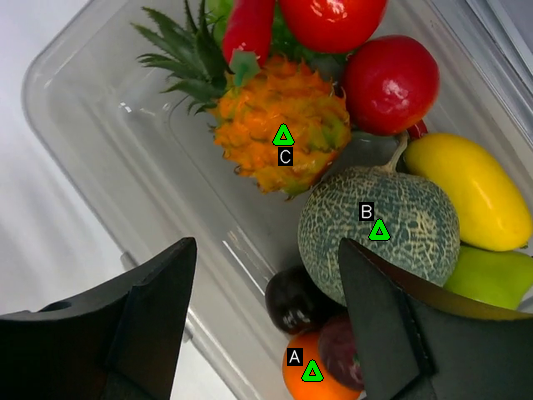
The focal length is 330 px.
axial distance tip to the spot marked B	3.7 centimeters
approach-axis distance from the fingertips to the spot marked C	9.7 centimeters
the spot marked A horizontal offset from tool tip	3.9 centimeters to the right
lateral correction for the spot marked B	7.0 centimeters to the right
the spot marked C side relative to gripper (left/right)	right
